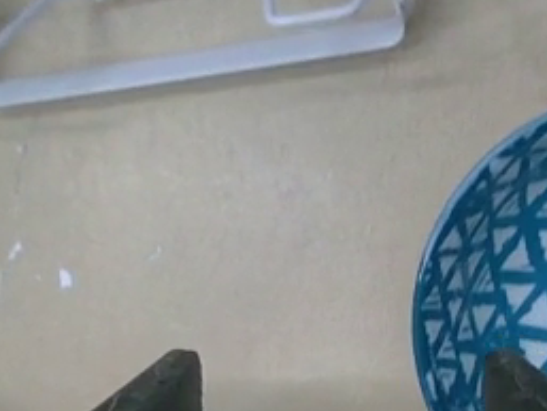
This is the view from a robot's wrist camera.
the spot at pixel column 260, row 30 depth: 0.27 m
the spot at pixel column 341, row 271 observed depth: 0.27 m
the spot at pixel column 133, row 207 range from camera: 0.29 m
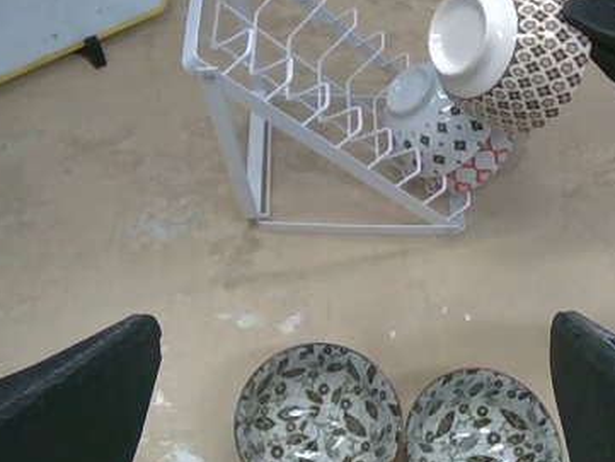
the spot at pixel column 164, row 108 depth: 0.68 m
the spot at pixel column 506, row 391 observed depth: 0.50 m
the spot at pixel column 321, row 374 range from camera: 0.52 m
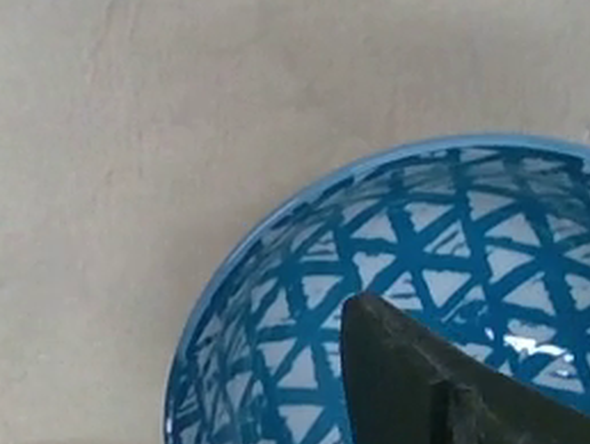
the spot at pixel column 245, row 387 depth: 0.21 m
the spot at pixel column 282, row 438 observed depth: 0.21 m
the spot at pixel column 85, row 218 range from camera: 0.22 m
